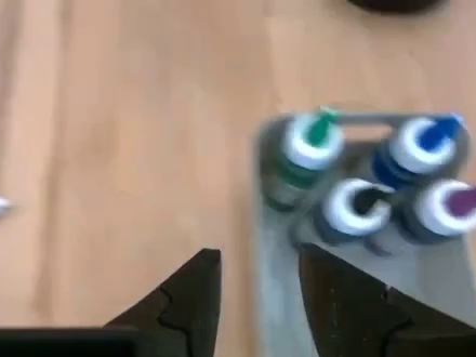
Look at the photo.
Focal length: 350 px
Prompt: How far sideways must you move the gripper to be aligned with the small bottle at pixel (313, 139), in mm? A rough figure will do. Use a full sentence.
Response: The lateral offset of the small bottle at pixel (313, 139) from the gripper fingertips is 35 mm to the right.

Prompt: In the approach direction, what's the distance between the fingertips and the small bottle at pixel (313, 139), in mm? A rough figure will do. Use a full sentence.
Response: Looking down the gripper's axis, the fingertips are behind the small bottle at pixel (313, 139) by 89 mm.

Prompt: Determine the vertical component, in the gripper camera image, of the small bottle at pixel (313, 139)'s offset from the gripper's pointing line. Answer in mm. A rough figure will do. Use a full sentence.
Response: In the end effector frame, the vertical misalignment between the approach axis and the small bottle at pixel (313, 139) is 18 mm up.

